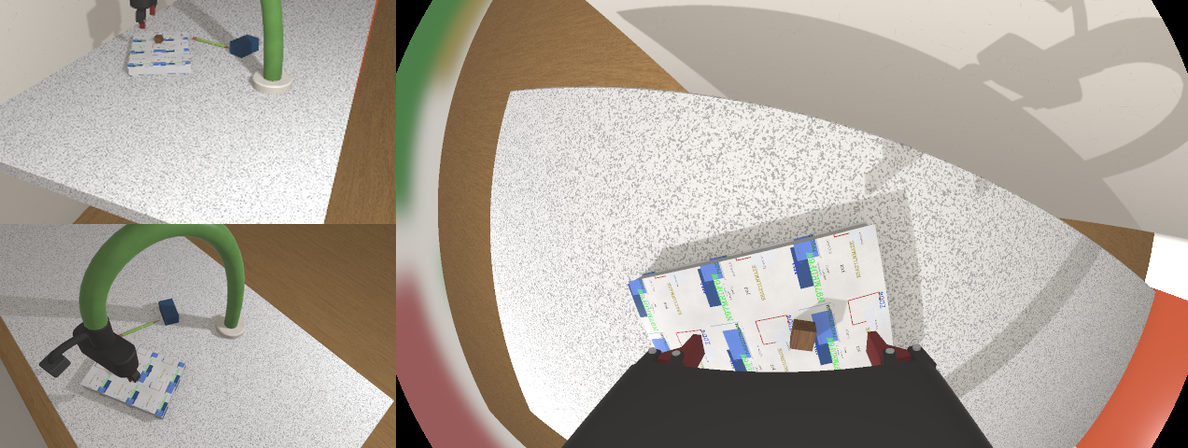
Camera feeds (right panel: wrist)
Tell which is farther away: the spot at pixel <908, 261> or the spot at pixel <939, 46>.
spot at pixel <939, 46>
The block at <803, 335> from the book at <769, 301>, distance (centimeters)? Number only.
3.8
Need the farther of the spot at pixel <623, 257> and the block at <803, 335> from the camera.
spot at pixel <623, 257>
